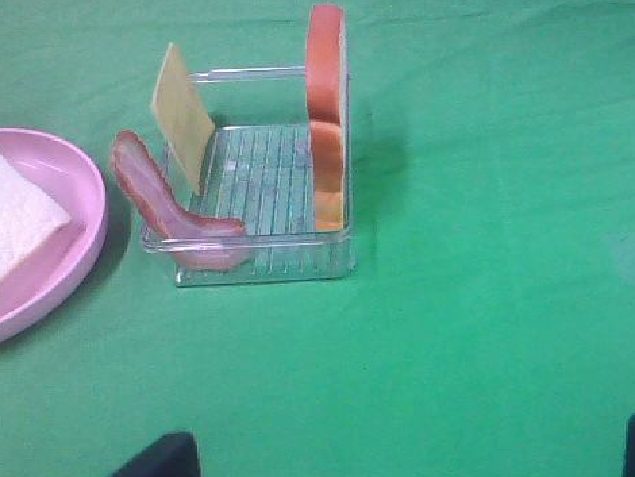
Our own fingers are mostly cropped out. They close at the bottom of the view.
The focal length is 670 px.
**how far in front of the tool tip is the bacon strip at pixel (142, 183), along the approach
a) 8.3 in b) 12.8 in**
b)

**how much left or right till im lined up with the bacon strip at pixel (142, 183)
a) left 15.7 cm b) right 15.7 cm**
a)

